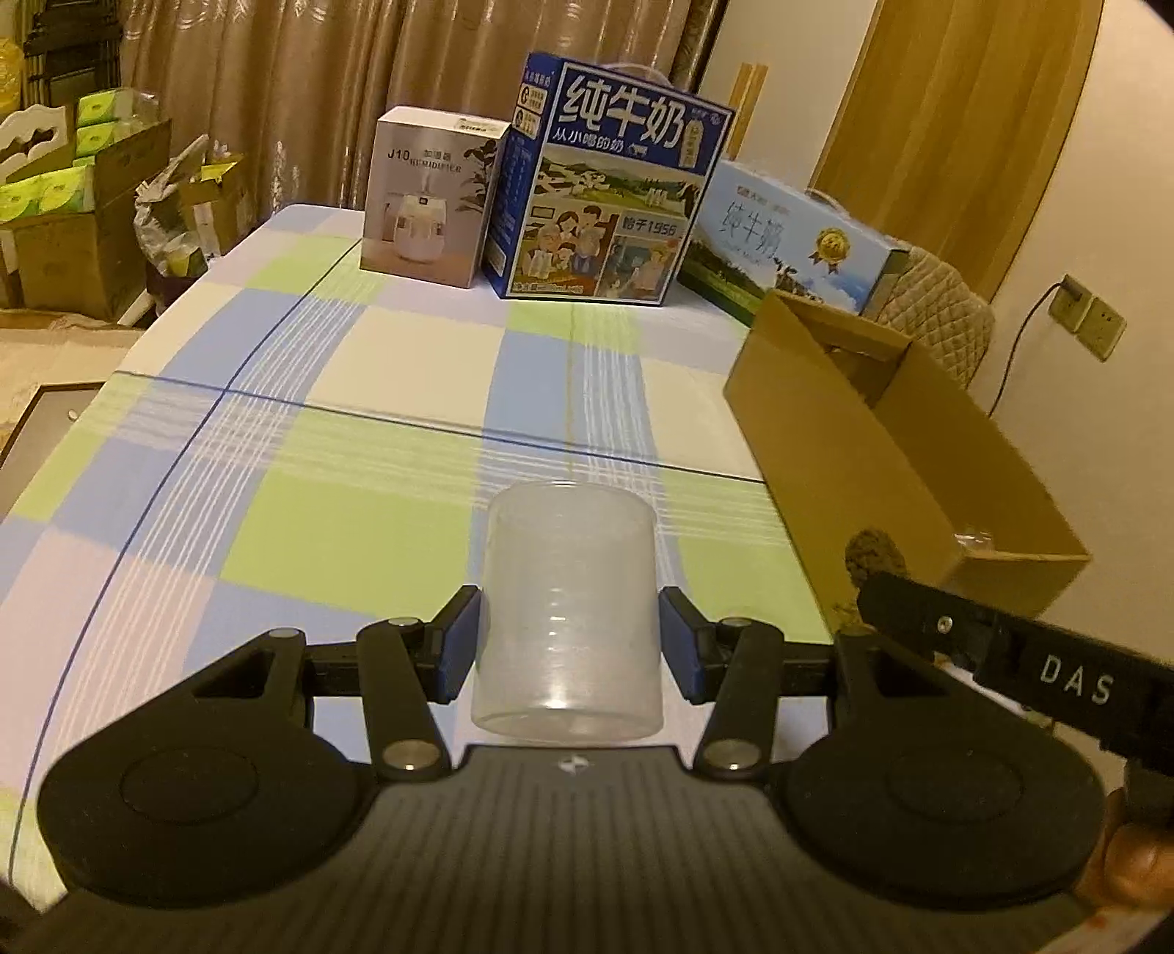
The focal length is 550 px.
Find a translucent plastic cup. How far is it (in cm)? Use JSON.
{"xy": [569, 641], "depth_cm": 12.6}
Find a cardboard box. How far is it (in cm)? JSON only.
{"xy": [862, 435], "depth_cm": 33.9}
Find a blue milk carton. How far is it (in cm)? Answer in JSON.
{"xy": [609, 160], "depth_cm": 51.3}
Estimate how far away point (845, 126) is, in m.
0.634
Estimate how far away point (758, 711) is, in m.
0.070
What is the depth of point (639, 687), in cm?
12.3
